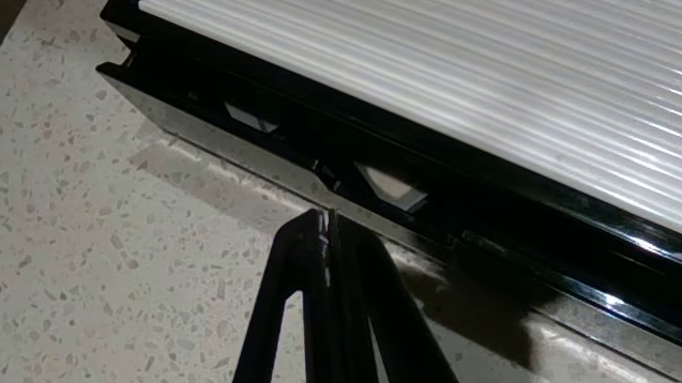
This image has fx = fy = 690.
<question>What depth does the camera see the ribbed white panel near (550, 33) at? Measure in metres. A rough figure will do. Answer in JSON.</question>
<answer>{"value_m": 0.19}</answer>
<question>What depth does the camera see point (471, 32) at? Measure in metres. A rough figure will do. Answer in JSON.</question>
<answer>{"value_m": 0.19}</answer>
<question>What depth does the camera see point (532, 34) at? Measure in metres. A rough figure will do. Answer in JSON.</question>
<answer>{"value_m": 0.19}</answer>
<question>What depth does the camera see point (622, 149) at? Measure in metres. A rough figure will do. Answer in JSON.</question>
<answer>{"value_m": 0.18}</answer>
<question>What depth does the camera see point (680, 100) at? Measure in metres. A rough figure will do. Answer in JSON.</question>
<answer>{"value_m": 0.18}</answer>
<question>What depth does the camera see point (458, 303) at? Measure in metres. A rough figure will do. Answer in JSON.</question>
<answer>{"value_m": 0.24}</answer>
